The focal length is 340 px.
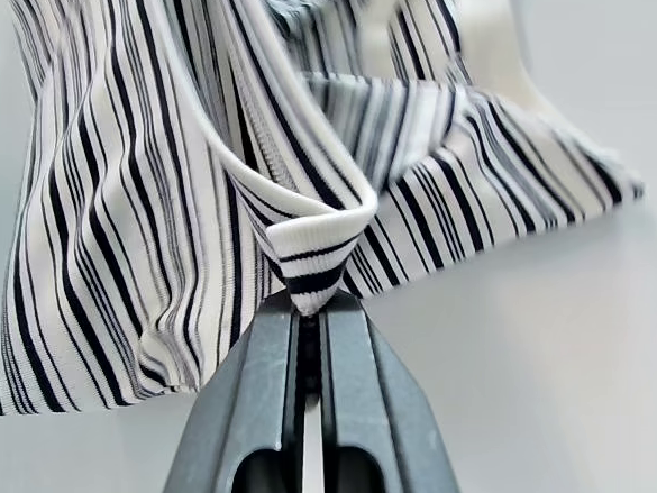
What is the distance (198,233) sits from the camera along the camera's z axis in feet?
0.477

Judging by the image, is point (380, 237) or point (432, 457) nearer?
point (432, 457)

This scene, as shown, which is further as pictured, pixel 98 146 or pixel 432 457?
pixel 98 146

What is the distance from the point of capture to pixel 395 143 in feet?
0.485

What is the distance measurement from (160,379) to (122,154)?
10.4 cm

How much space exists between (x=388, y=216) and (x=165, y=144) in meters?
0.097

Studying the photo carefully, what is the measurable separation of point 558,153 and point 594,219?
0.035m

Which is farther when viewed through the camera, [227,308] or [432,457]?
[227,308]

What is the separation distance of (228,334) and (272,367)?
0.260ft

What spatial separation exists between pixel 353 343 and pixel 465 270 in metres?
0.102

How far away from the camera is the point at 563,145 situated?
14.7cm

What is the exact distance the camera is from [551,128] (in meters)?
0.150

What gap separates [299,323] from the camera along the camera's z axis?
0.073 meters

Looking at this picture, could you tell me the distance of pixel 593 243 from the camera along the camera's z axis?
0.500ft

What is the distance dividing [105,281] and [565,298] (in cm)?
20.8

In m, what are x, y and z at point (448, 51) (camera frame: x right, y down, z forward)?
(0.055, -0.089, 0.167)

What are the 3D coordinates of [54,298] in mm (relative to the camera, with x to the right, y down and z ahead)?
(-132, 25, 158)

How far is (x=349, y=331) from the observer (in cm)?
7.0

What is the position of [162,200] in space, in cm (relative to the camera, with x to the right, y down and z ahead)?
(-7.5, -2.1, 15.3)

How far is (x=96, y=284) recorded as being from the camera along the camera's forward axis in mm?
158

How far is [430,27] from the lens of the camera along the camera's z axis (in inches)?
6.71
